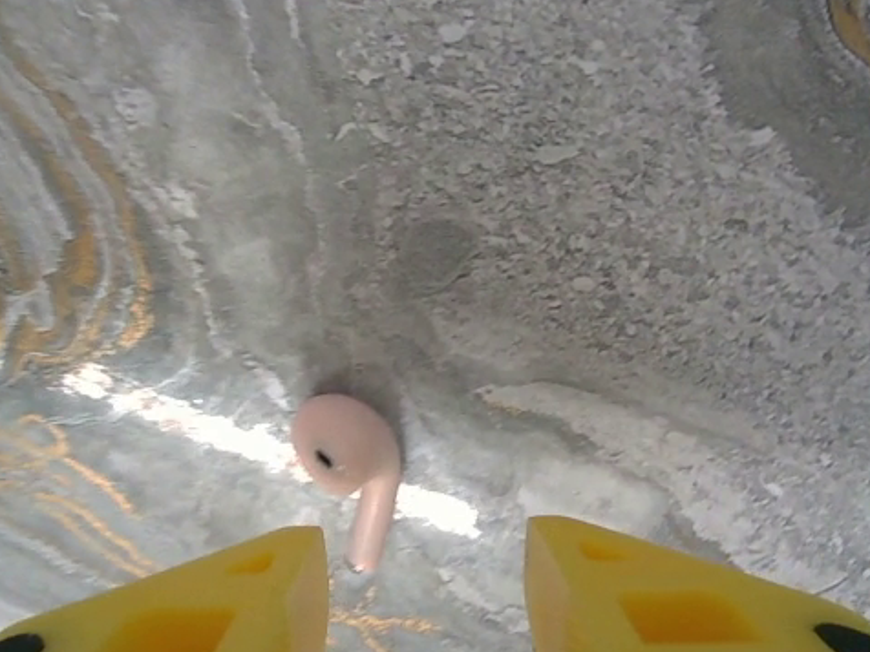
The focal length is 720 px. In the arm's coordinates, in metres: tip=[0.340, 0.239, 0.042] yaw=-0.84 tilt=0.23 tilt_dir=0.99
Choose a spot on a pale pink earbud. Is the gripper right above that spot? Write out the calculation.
Pale pink earbud: at (348, 448)
Where the gripper would land: (434, 459)
Offset right in the picture: about -0.012 m
Offset up in the picture: about 0.006 m
Picture right, in the arm's axes = (cos(yaw), sin(yaw)) = (cos(-0.84), sin(-0.84)) = (0.667, -0.745)
Picture up, in the arm's axes = (-sin(yaw), cos(yaw)) = (0.745, 0.667)
Move = offset right * picture right + offset up * picture up = -0.012 * (0.667, -0.745) + 0.006 * (0.745, 0.667) = (-0.004, 0.013) m
Goal = tip + move = (0.340, 0.239) + (-0.004, 0.013) = (0.336, 0.252) m
Distance to move = sqrt((-0.004)^2 + 0.013^2) = 0.014 m
Lined up (within 0.02 m)? 0.014 < 0.02, so yes
